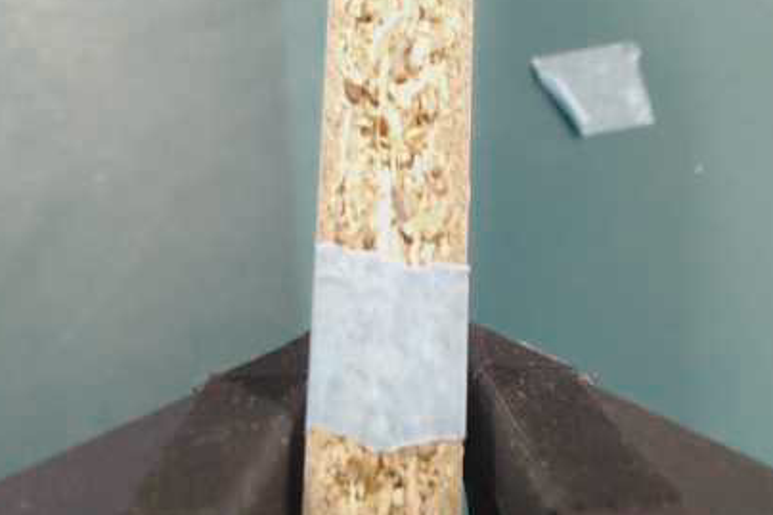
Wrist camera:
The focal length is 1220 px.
<question>Need to know the nearer one: the teal worktop or the wooden board.</question>
<answer>the wooden board</answer>
<question>Measure how far the teal worktop at pixel (10,113) and the wooden board at pixel (389,247) are from each other. Give it in m.</question>
<answer>~0.124 m</answer>
<question>How wide does the loose blue tape scrap measure (m)?</question>
<answer>~0.017 m</answer>
<question>Compute the depth of the loose blue tape scrap in camera coordinates. Give it in m.</question>
<answer>~0.215 m</answer>
